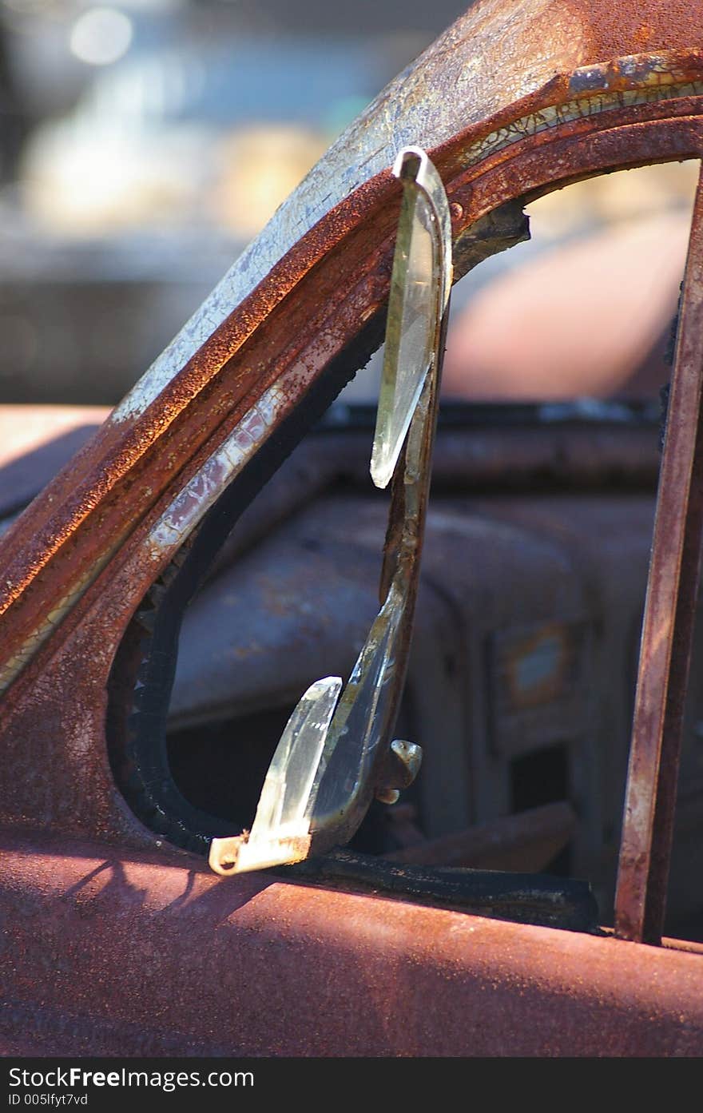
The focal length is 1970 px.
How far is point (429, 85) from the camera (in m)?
0.997
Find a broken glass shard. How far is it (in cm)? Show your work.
Position in the image: (407, 334)
Endpoints: (385, 486), (422, 194)
Size in pixels = sqrt((422 - 385)^2 + (486 - 194)^2) = 294 px
Actual size ≈ 14.0 cm
Distance = focal length * actual size / size in pixels = 1970 * 14.0 / 294 = 93.8 cm
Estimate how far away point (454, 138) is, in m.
0.971
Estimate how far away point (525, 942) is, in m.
0.924
